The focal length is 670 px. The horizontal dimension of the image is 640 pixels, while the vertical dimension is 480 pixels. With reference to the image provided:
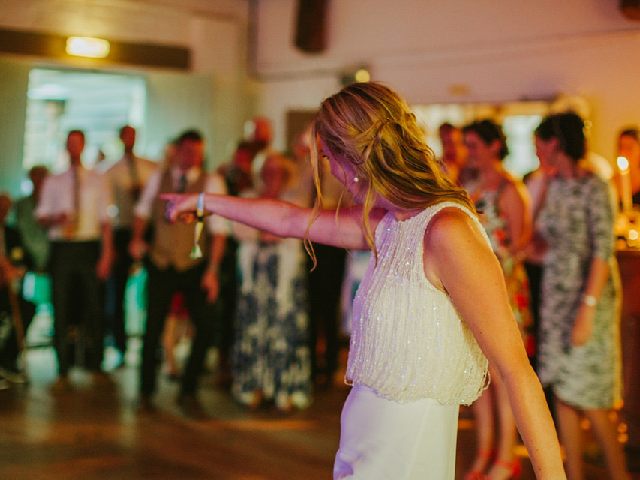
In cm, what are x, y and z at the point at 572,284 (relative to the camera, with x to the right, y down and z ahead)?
(108, 19, 286)

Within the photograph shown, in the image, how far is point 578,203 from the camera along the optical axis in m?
2.76

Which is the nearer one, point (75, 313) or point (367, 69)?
point (75, 313)

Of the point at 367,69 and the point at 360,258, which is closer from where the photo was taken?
the point at 360,258

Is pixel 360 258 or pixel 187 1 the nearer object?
pixel 360 258

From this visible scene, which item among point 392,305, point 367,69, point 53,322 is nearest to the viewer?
point 392,305

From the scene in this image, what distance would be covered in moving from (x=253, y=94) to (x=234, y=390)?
4.04m

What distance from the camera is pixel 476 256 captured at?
1180 millimetres

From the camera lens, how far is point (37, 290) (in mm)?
6130

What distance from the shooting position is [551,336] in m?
2.94

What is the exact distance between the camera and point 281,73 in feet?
23.8

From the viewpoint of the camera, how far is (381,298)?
4.43 feet

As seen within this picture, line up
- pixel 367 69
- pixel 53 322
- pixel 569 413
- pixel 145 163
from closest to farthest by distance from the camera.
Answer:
pixel 569 413 < pixel 53 322 < pixel 145 163 < pixel 367 69

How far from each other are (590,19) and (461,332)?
478 centimetres

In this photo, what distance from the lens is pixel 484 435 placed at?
302 cm

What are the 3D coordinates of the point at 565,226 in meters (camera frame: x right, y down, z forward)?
(1.04, -0.06, 2.84)

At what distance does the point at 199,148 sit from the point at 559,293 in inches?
91.4

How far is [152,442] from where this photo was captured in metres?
3.51

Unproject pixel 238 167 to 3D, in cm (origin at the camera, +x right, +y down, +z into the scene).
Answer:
(-63, -56, 510)

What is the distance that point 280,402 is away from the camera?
13.5ft

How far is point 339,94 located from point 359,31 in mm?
5619

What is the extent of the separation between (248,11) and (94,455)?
5439 mm

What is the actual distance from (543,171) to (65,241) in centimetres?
342
